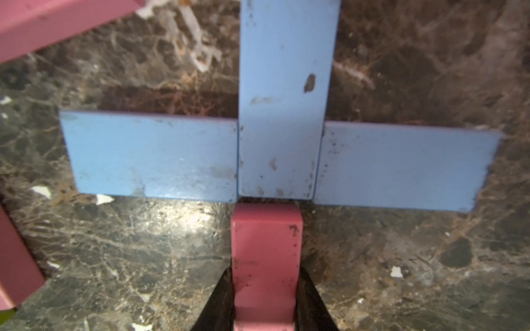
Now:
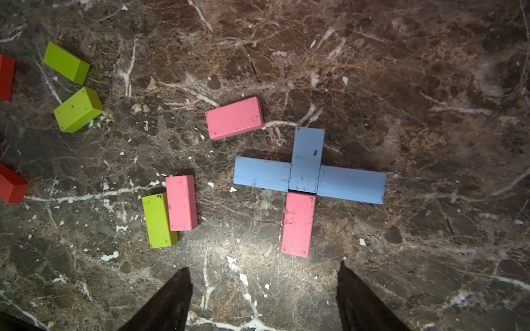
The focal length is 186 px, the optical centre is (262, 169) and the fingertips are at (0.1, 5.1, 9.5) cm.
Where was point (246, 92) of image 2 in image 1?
out of view
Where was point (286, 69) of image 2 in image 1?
out of view
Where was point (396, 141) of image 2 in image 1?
[516, 39]
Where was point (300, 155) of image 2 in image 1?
[263, 96]
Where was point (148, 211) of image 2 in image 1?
out of view
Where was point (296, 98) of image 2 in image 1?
out of view
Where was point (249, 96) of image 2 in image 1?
out of view
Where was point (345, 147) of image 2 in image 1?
[383, 66]
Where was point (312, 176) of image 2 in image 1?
[300, 157]
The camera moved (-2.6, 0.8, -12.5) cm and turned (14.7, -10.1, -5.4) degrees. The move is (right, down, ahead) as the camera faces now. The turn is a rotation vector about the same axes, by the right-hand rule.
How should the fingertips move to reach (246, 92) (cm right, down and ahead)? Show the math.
In image 1: out of view, so can't triangulate
Depth ≈ 21.1 cm
Right of the camera ≈ -1.8 cm
Down from the camera ≈ -8.2 cm
From the fingertips = (right, down, depth) - fingertips = (-1.8, -8.2, 21.1) - (0.1, 5.1, 9.5) = (-1.9, -13.3, 11.6) cm
Between the fingers? no
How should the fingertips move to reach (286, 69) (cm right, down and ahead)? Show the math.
In image 1: out of view, so can't triangulate
Depth ≈ 20.1 cm
Right of the camera ≈ 2.6 cm
Down from the camera ≈ -10.2 cm
From the fingertips = (right, down, depth) - fingertips = (2.6, -10.2, 20.1) - (0.1, 5.1, 9.5) = (2.5, -15.3, 10.6) cm
Between the fingers? no
